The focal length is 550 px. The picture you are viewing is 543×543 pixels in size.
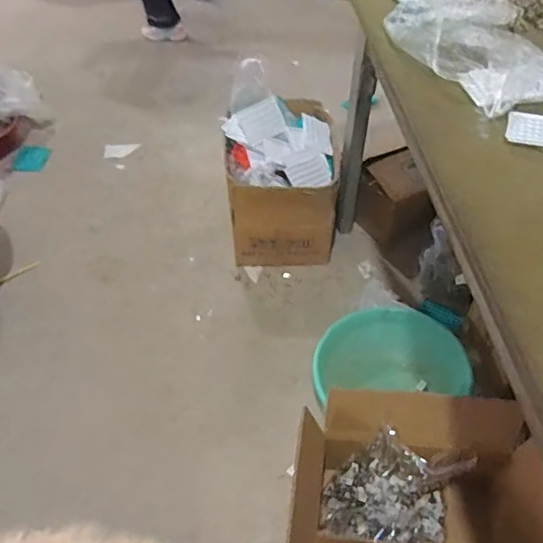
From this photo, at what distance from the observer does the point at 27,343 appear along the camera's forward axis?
144.6cm

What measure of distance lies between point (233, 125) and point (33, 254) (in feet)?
2.232

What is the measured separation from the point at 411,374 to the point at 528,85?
74.1cm

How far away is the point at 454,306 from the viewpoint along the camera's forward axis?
61.64 inches

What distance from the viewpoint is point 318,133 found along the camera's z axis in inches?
62.71

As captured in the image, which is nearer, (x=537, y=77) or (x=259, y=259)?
(x=537, y=77)

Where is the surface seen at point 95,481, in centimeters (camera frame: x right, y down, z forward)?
(-39.3, 47.5, 121.5)

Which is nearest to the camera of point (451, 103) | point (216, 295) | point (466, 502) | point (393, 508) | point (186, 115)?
point (451, 103)

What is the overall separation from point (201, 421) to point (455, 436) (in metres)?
0.589

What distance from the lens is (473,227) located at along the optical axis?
0.703 meters

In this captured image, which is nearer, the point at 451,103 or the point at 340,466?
the point at 451,103

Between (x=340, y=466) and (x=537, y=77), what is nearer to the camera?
(x=537, y=77)

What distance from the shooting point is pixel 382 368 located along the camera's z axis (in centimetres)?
138.7

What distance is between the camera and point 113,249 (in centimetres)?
169.1

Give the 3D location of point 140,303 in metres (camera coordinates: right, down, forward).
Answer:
(-0.357, 0.095, 1.545)

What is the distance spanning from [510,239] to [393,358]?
0.744m

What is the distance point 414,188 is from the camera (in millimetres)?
1601

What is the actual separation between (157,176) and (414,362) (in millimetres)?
1081

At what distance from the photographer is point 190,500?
3.859ft

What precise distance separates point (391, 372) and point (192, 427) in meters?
0.523

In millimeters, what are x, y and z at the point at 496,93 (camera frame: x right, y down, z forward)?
(353, -274, 862)

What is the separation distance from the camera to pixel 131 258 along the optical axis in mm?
1660

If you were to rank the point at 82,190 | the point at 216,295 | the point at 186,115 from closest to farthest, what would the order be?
the point at 216,295, the point at 82,190, the point at 186,115
